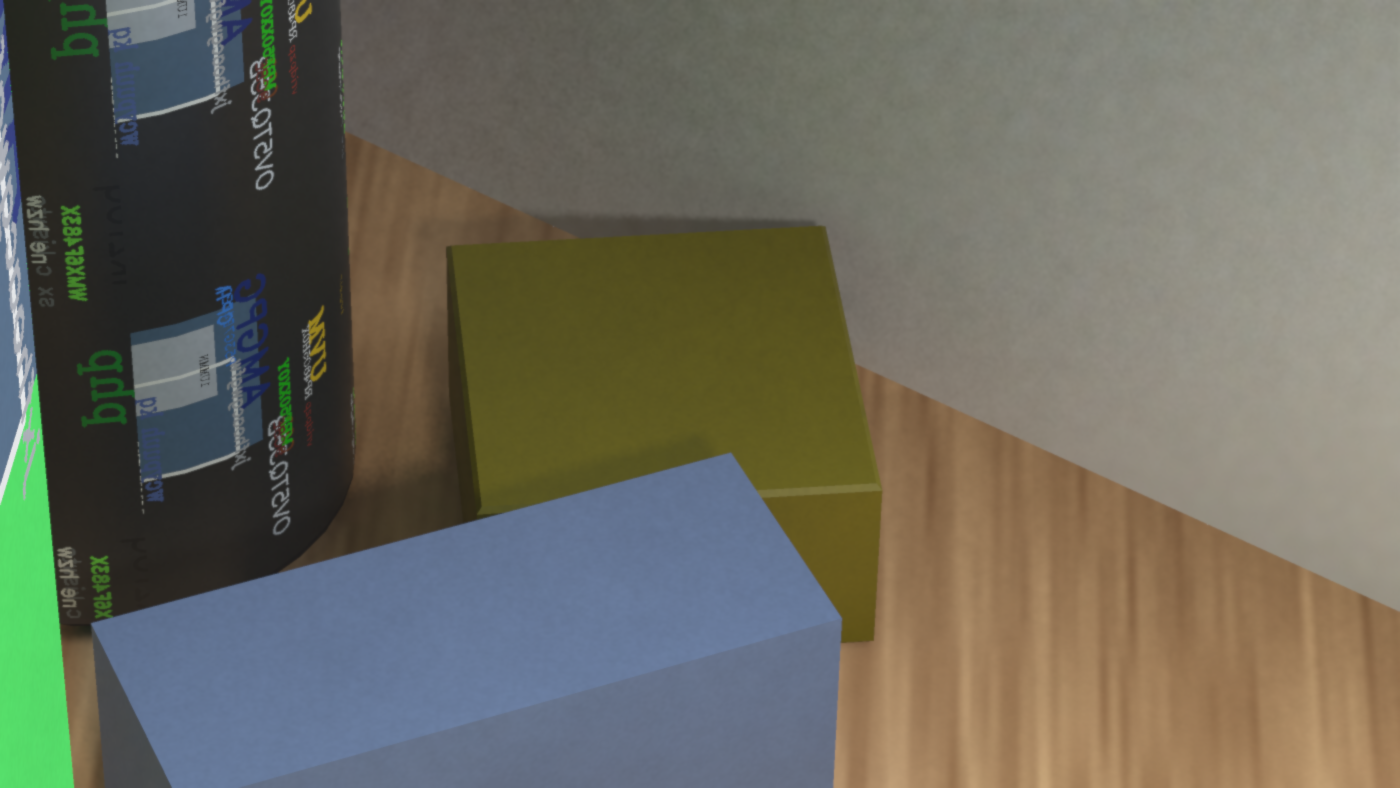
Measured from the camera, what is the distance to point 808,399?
621 mm

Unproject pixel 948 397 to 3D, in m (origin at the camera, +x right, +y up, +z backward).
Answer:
(0.034, 0.000, -0.663)

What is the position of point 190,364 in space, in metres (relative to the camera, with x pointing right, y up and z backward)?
(-0.063, 0.004, -0.597)

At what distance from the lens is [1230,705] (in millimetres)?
618

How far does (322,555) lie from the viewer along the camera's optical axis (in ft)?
2.091

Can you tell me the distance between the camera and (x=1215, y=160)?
61.0cm

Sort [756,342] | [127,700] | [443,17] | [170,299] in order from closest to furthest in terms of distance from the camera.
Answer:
[127,700], [170,299], [756,342], [443,17]

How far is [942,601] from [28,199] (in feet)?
0.446

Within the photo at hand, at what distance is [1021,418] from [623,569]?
0.102m

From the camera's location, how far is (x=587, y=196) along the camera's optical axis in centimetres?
68.6

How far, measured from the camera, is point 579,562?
57.2cm

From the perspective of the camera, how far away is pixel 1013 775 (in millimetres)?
607

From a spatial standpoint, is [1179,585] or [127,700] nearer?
[127,700]

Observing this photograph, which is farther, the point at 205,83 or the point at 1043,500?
the point at 1043,500

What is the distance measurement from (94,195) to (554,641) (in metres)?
0.078

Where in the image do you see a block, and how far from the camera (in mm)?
(668, 382), 624 mm

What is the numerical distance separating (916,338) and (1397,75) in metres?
0.099

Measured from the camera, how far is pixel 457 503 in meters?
0.646
